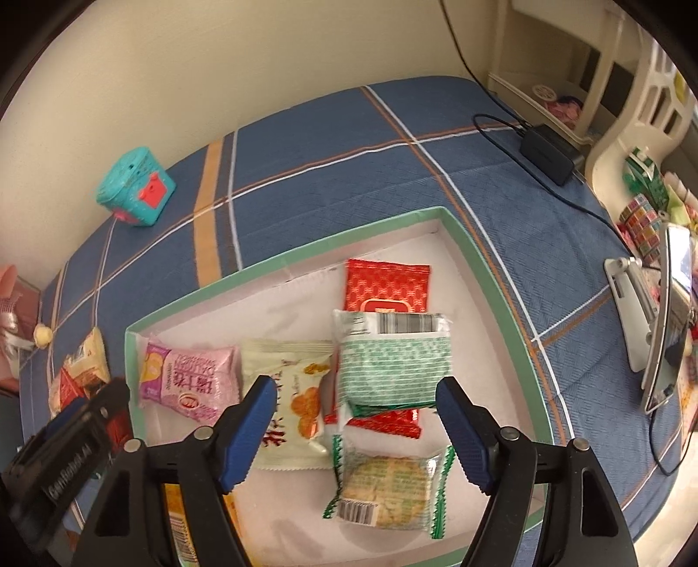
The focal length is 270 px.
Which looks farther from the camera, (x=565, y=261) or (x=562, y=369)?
(x=565, y=261)

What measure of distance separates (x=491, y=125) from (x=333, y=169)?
0.21 meters

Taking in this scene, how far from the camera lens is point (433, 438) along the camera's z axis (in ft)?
0.50

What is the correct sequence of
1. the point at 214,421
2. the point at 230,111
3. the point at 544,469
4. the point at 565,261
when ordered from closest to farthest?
the point at 544,469
the point at 214,421
the point at 565,261
the point at 230,111

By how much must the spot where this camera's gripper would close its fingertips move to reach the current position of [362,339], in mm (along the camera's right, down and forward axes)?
(4, -20, 9)

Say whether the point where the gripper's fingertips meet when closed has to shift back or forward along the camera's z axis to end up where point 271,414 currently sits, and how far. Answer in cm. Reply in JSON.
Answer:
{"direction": "back", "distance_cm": 3.1}

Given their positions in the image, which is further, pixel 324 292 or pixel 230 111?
pixel 230 111

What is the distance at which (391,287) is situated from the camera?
180 millimetres

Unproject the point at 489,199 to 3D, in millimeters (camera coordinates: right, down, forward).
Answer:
(122, -96, 206)

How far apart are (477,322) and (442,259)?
0.176 feet

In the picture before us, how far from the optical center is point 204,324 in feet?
0.65

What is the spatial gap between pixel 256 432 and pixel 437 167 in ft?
0.83

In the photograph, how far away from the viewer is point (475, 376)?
16.1cm

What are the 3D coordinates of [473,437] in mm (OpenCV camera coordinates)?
(37, 40, 70)

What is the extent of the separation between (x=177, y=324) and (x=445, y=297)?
0.22m

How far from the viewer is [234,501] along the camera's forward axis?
0.15 metres

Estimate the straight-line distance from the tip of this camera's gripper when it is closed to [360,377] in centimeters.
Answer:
0.3

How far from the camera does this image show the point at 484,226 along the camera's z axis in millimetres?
197

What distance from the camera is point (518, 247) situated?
0.616 feet

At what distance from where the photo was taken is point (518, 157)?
0.729ft

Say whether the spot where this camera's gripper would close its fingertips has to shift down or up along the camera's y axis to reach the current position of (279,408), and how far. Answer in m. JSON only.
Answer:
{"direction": "down", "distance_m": 0.025}

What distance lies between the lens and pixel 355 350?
0.446 ft

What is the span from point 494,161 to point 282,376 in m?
0.28

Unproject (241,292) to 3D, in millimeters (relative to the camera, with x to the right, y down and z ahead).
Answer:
(-87, -12, 195)

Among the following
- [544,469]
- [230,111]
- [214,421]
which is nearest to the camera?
[544,469]

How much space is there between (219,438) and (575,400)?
22.4cm

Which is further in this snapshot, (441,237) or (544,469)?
(441,237)
